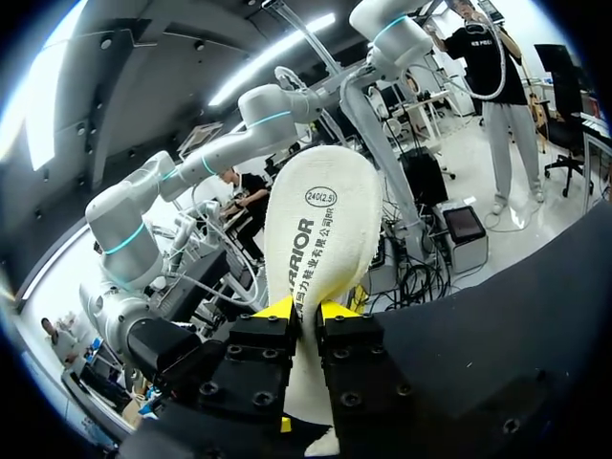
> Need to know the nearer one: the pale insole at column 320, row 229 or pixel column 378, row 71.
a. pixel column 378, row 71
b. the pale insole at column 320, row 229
b.
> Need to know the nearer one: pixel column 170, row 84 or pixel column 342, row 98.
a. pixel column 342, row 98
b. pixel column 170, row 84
a.
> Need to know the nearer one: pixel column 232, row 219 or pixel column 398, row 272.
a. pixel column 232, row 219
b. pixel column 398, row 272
b.
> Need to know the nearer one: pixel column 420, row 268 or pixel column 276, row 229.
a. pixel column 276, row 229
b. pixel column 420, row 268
a.
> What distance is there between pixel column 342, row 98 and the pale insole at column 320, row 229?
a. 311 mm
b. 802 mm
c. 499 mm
b.
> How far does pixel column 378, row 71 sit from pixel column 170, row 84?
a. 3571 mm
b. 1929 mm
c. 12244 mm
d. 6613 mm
a.
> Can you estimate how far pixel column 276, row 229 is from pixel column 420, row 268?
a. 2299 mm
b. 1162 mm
b.
